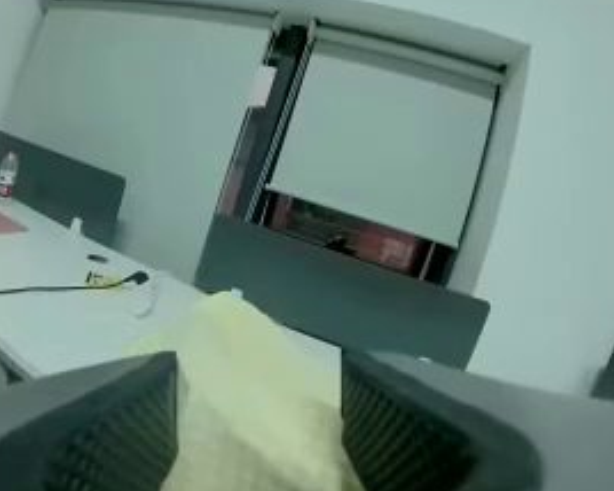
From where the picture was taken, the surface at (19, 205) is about 1.071 metres away.
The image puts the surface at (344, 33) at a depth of 1.078 metres.
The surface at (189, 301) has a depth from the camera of 0.922 metres.
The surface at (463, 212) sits 1.133 metres from the camera.
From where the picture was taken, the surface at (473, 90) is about 1.077 metres away.
